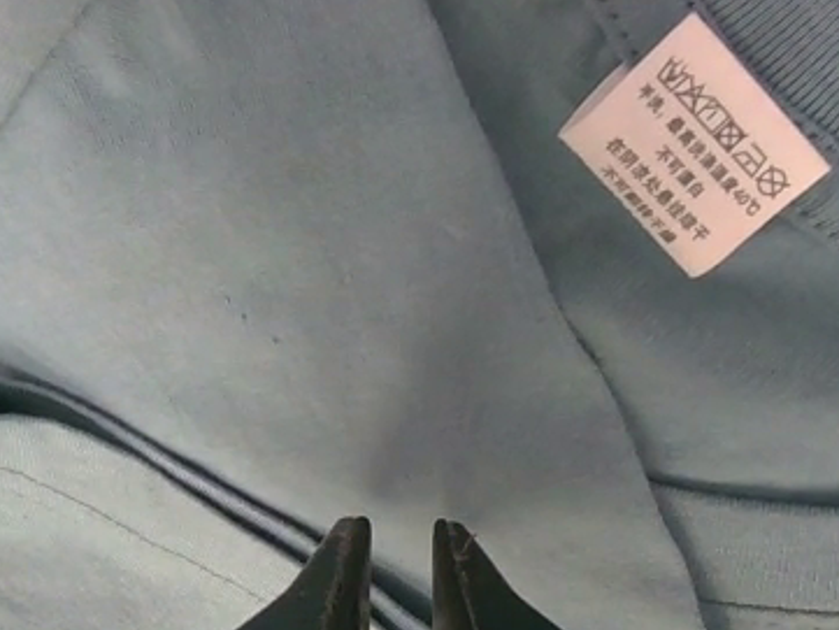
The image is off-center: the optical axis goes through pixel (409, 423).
### What is the camera-relative position of the white label, in meters, with the axes x right, y down, z forward?
(0.031, -0.033, 0.104)

